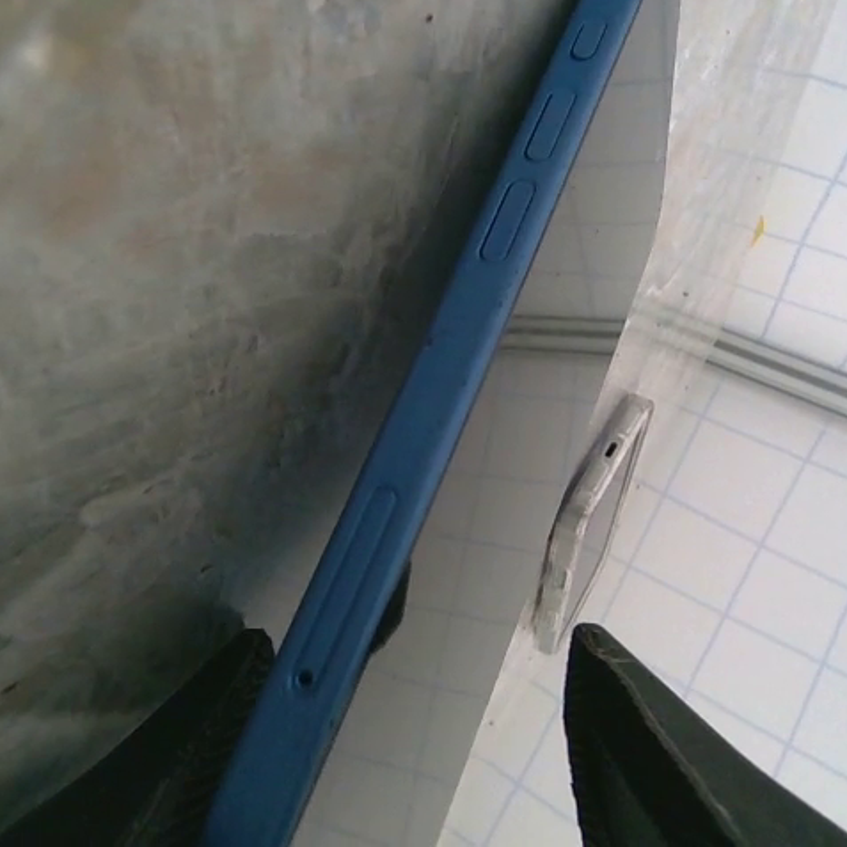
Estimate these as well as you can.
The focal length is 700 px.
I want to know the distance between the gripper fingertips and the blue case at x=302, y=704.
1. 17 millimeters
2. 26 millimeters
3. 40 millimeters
3
